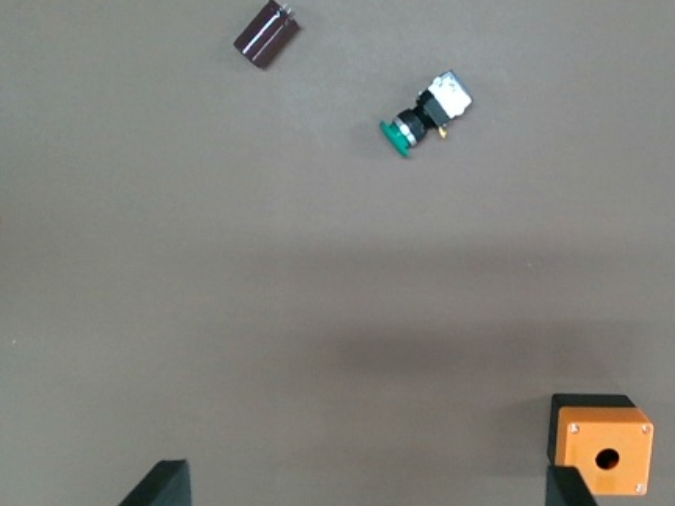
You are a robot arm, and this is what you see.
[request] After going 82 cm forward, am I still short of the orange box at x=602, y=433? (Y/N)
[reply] N.
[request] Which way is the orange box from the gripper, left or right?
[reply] Right.
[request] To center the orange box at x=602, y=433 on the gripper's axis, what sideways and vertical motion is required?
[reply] Right 18.2 cm and down 14.0 cm.
